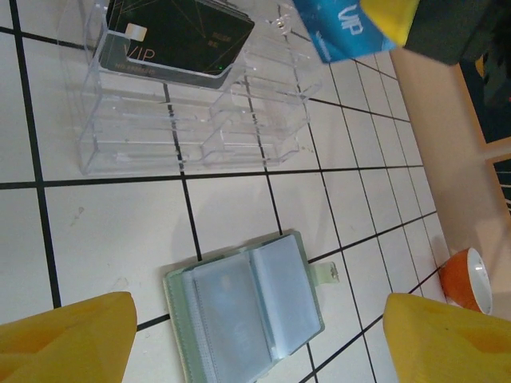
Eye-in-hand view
Working left-to-right across the frame, which of the black card at (172, 36) and the bright blue credit card at (351, 33) gets handled last, the bright blue credit card at (351, 33) or the black card at (172, 36)?
(a) the bright blue credit card
(b) the black card
=> a
If the arm on the image's left takes whichever of the two is further left, which does it take, the bright blue credit card at (351, 33) or the black card at (172, 36)?
(a) the black card
(b) the bright blue credit card
=> a
